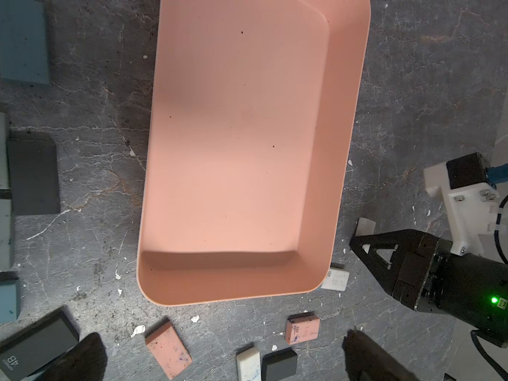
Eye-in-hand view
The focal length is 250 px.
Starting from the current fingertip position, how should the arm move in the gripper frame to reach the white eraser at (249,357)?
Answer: Right by 0.025 m, then down by 0.157 m, then forward by 0.102 m
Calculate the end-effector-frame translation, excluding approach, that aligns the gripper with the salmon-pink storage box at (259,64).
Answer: Right by 0.031 m, then up by 0.097 m
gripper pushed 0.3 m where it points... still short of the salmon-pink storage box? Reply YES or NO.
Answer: NO
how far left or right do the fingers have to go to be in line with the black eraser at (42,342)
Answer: Left by 0.129 m
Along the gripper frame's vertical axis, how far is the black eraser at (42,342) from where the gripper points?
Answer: Down by 0.068 m
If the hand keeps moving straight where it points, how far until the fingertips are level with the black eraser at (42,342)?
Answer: 0.053 m
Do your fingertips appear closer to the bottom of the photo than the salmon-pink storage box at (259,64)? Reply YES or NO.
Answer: YES
